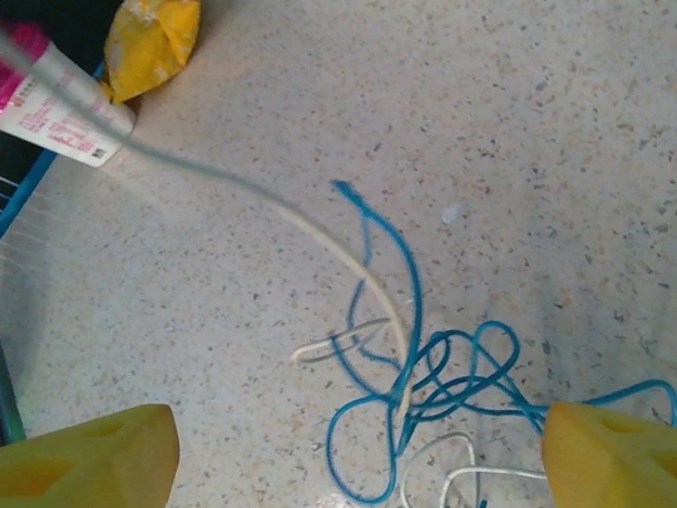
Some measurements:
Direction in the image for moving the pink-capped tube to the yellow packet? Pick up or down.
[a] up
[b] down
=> a
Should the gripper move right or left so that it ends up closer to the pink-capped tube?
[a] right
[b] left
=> b
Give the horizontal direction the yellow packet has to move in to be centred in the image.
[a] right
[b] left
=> a
